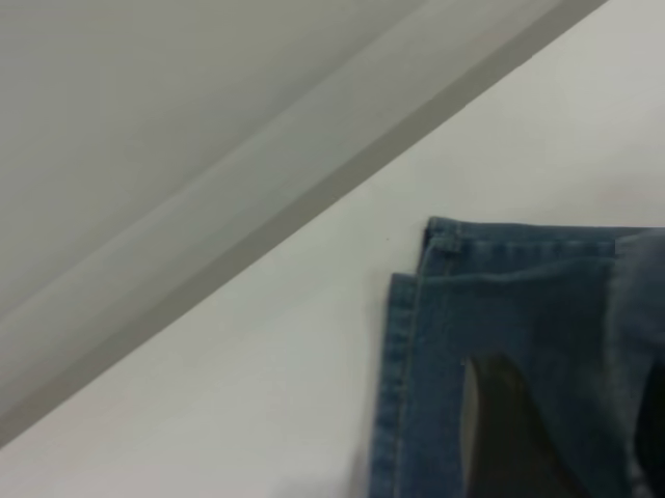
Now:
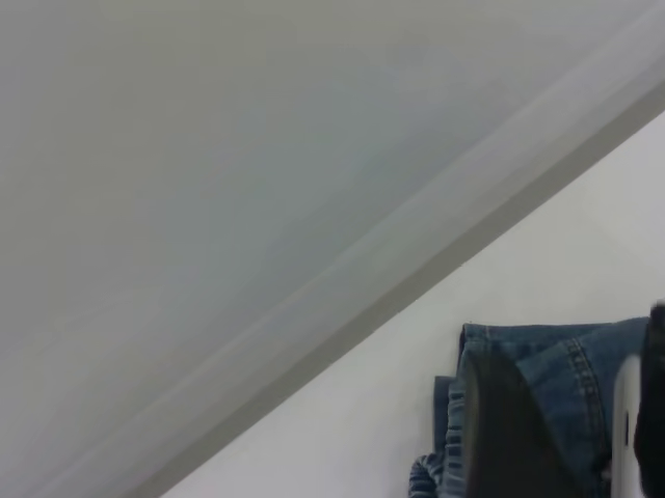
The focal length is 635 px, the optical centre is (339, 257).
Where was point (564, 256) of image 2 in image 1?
[494, 154]
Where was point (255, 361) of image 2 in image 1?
[114, 275]
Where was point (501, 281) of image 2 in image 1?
[420, 182]
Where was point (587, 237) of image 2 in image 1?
[521, 132]
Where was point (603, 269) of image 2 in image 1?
[537, 170]
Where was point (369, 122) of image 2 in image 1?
out of view
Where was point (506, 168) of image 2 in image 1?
[431, 47]
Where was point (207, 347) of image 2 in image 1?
[47, 256]
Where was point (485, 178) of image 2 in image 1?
[406, 58]
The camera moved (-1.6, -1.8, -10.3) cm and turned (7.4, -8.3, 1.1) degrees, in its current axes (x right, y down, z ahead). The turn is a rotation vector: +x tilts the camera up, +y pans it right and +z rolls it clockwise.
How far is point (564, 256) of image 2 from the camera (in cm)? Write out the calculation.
Same point in image 1: (494, 154)
Lens distortion: small
Without the rotation = (494, 154) rotated by (-7.4, 8.3, -1.1) degrees = (592, 230)
Disparity in x = 592 − 564 = 28 px
Pixels from centre = 592 − 339 = 253 px
Depth = (focal length × move right − pixels from centre × move ahead) / disparity = (635 × (-1.6) − 253 × (-10.3)) / 28 = (-1016 − (-2605.9)) / 28 = 1589.9 / 28 = 56.8 cm
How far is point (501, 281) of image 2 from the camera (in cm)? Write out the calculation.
Same point in image 1: (420, 182)
Lens distortion: small
Without the rotation = (420, 182) rotated by (-7.4, 8.3, -1.1) degrees = (514, 261)
Disparity in y = 261 − 281 = -20 px
Pixels from centre = 261 − 257 = 4 px
Depth = (focal length × move down − pixels from centre × move ahead) / disparity = (635 × (-1.8) − 4 × (-10.3)) / (-20) = (-1143 − (-41.2)) / (-20) = -1101.8 / (-20) = 55.1 cm
